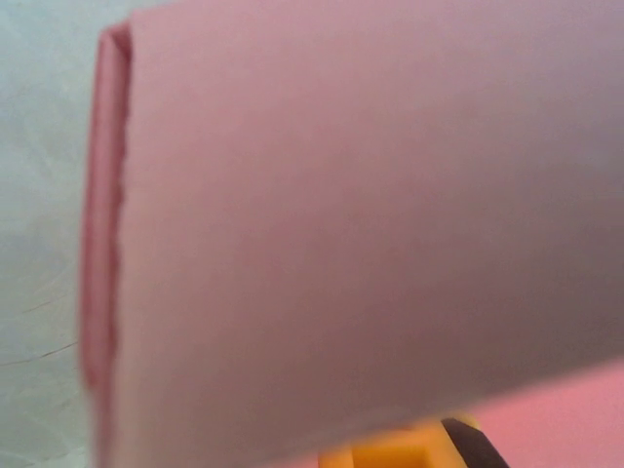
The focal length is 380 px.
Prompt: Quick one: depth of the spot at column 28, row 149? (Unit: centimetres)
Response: 9.4 centimeters

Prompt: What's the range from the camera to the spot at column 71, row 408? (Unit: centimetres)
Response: 9.5 centimeters

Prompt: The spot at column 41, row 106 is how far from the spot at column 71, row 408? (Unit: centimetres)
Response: 7.7 centimeters

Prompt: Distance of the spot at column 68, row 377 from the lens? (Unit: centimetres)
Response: 9.5 centimeters

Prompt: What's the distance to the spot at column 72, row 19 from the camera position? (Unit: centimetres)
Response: 10.2 centimeters

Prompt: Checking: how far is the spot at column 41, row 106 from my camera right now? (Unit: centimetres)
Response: 9.6 centimeters

